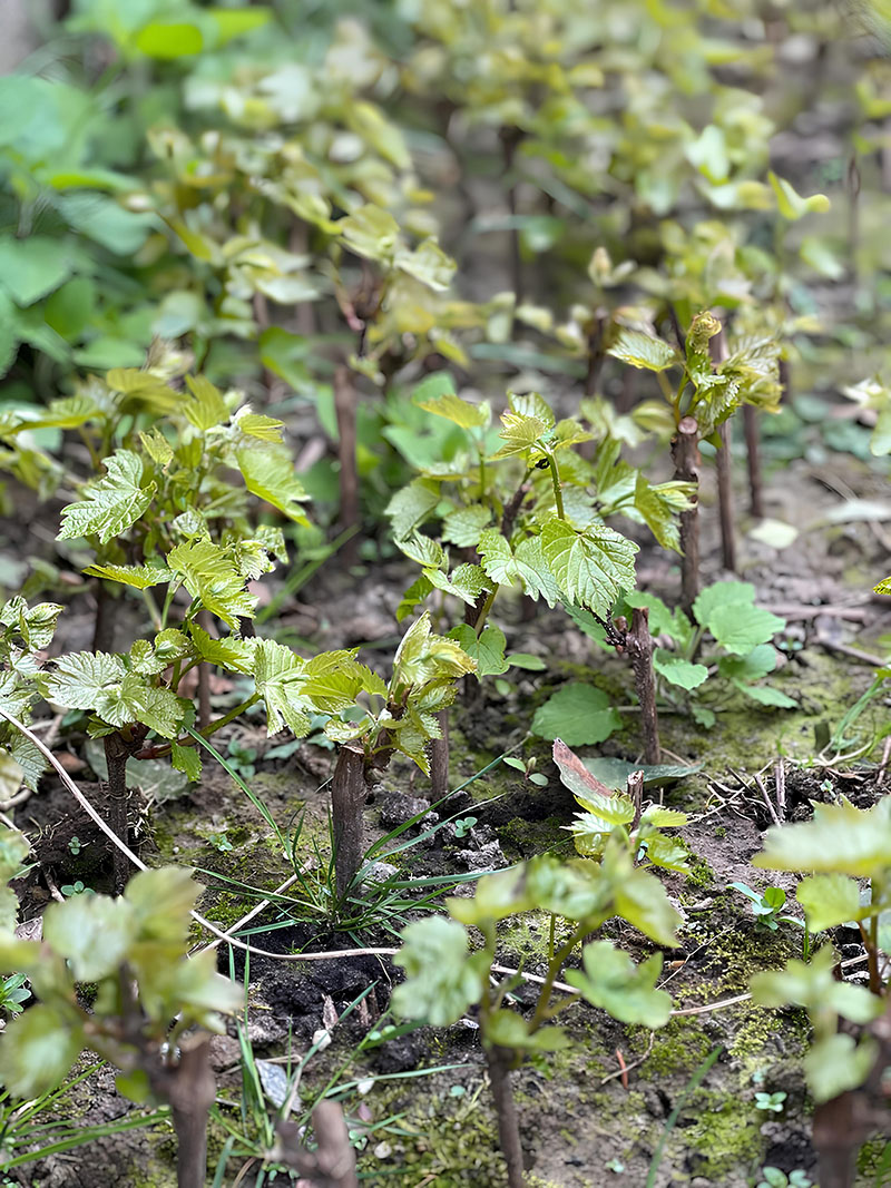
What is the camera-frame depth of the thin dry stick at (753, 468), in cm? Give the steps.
Opposite edges: (748, 404), (758, 518)
Real size across the view: about 5.7 cm
Size in pixels = sqrt((758 - 748)^2 + (518 - 404)^2) = 114 px
Focal length: about 3610 px
Depth = focal length * real size / size in pixels = 3610 * 5.7 / 114 = 180.5 cm
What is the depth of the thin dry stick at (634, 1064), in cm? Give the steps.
Opposite edges: (652, 1031), (600, 1084)
Real size across the view: about 3.1 cm
Size in pixels = sqrt((652 - 600)^2 + (1084 - 1031)^2) = 74 px
Depth = focal length * real size / size in pixels = 3610 * 3.1 / 74 = 151.2 cm
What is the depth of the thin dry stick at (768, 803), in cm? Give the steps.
Opposite edges: (754, 776), (780, 825)
Real size across the view: about 2.5 cm
Size in pixels = sqrt((780 - 754)^2 + (825 - 776)^2) = 55 px
Depth = focal length * real size / size in pixels = 3610 * 2.5 / 55 = 164.1 cm
